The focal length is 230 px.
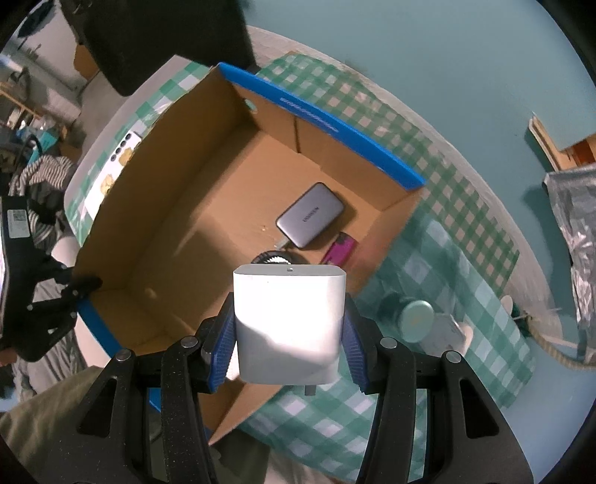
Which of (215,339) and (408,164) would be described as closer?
(215,339)

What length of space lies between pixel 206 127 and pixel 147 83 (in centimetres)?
26.5

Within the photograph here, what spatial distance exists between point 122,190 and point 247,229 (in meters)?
0.15

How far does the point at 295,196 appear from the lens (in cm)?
26.9

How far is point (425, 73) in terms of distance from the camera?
15.73 inches

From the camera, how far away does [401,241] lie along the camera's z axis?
0.26m

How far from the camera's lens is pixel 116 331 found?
0.19 m

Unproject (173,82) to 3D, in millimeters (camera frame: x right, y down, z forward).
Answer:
(-209, -288, 303)

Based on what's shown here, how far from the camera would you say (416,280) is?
0.825ft

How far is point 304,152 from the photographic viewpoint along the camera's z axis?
0.26 metres

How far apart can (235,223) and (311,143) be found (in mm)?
128

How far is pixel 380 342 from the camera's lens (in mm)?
74

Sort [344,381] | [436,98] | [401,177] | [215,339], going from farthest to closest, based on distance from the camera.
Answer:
[436,98], [344,381], [401,177], [215,339]

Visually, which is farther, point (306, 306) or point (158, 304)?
point (158, 304)

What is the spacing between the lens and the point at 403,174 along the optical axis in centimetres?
16.0

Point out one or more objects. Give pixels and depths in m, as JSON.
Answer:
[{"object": "white charger", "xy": [288, 320], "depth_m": 0.097}]

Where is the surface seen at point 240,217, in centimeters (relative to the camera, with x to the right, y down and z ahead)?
(-5.8, -2.8, 27.2)

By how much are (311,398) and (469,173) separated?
0.75m
